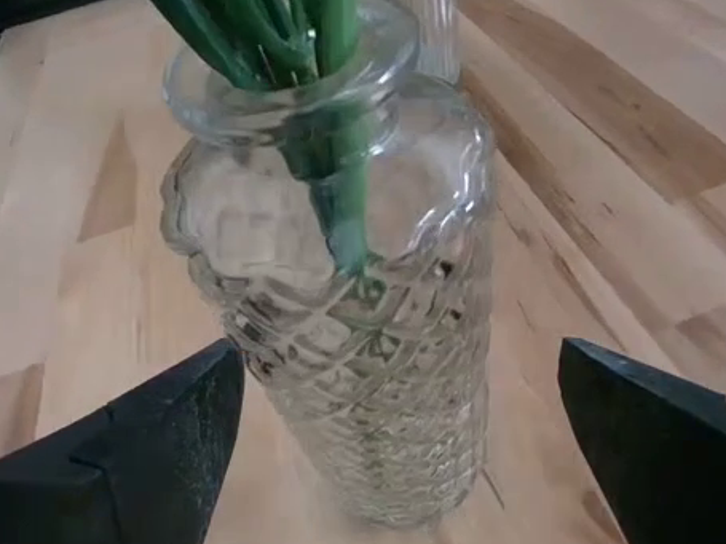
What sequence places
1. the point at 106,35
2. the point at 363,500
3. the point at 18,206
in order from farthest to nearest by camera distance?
the point at 106,35 > the point at 18,206 > the point at 363,500

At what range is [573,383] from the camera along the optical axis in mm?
99

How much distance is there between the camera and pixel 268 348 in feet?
0.289

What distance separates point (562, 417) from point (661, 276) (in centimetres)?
6.9

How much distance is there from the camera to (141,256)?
0.800ft

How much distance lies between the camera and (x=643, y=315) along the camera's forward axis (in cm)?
17.9

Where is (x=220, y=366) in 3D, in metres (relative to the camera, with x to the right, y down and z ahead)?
(-0.025, 0.017, 0.091)

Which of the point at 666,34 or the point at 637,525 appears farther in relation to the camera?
the point at 666,34

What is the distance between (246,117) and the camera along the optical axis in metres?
0.068

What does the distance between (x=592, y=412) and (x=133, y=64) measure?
0.404 metres

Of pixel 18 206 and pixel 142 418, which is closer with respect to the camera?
pixel 142 418

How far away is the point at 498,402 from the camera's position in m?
0.167

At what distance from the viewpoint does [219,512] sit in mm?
160

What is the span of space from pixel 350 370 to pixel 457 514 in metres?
0.084

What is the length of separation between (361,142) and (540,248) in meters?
0.152

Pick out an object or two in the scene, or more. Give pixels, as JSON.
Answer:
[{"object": "diamond-cut glass vase", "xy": [343, 324]}]

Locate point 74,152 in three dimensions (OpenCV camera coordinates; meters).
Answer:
(-0.180, -0.074, 0.316)

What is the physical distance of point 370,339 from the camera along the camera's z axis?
3.31 inches
